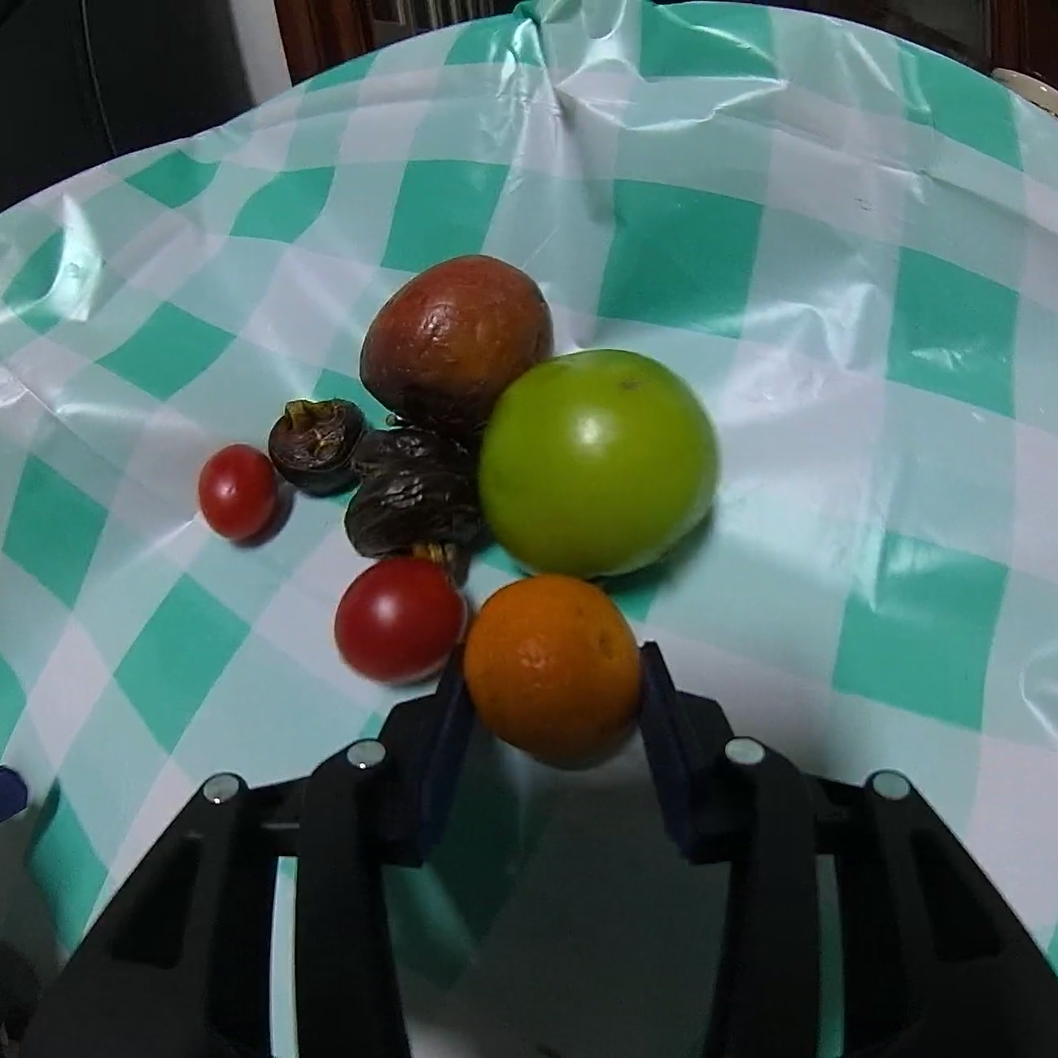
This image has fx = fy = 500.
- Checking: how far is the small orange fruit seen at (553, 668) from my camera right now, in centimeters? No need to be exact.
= 10
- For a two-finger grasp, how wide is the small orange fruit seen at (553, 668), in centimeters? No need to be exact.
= 4
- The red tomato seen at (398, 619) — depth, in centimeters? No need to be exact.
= 11
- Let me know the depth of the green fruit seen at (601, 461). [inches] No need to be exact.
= 4
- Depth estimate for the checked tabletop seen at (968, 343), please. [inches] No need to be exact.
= 5
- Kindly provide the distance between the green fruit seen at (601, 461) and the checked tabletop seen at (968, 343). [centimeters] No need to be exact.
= 15
